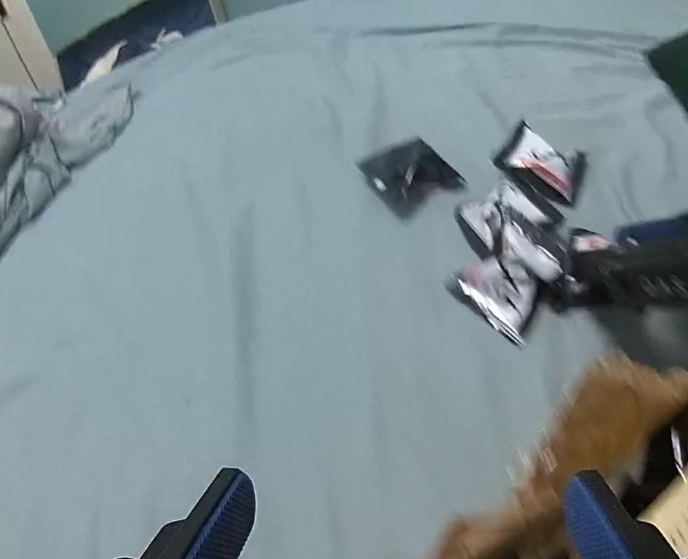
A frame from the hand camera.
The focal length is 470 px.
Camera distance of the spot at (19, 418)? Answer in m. about 0.299 m
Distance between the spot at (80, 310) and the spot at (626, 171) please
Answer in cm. about 45.5 cm
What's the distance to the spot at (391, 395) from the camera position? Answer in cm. about 24.4 cm
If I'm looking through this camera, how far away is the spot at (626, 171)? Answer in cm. about 31.5 cm
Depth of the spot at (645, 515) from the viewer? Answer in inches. about 5.4 in
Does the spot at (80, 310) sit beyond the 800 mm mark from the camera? no
